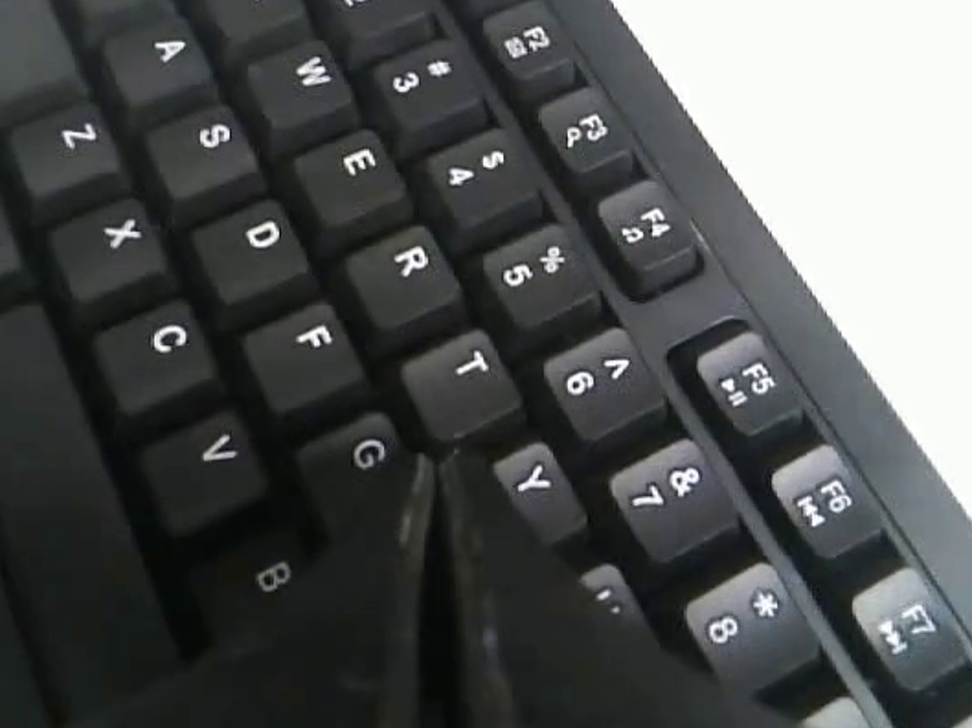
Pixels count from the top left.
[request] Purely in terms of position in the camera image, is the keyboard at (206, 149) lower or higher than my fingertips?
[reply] higher
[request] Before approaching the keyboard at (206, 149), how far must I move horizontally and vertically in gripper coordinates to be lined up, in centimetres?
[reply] 3.5 to the left, 4.8 up
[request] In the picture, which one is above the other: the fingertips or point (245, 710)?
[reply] the fingertips
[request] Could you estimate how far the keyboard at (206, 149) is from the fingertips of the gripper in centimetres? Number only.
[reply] 7.4
